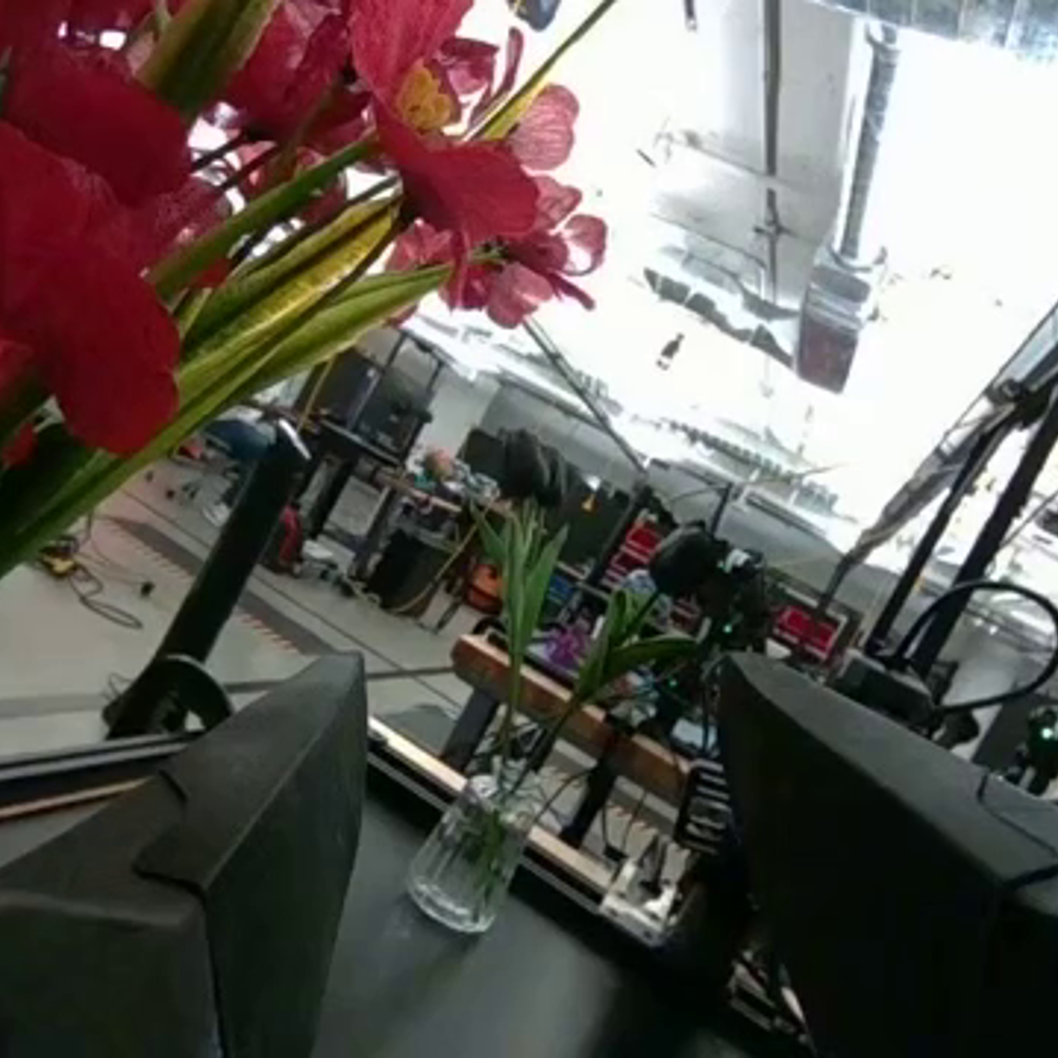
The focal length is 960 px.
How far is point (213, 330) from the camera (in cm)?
15.1
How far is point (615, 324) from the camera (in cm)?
568.3
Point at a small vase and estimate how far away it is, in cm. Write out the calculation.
Pixel: (465, 865)
Opposite edges: (435, 829), (520, 862)
Apparent size = √((520 − 435)² + (862 − 829)²) = 91 px
Physical size ≈ 6.4 cm
Depth = focal length × physical size / apparent size = 960 × 6.4 / 91 = 67.5 cm
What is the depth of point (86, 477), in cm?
13.9
